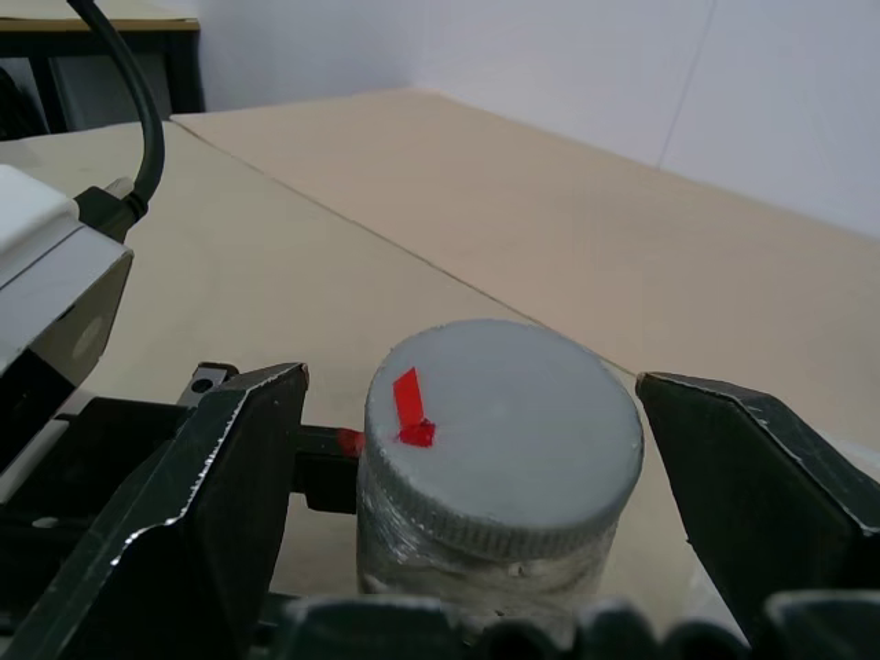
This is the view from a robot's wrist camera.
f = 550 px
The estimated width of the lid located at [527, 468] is 47 mm.
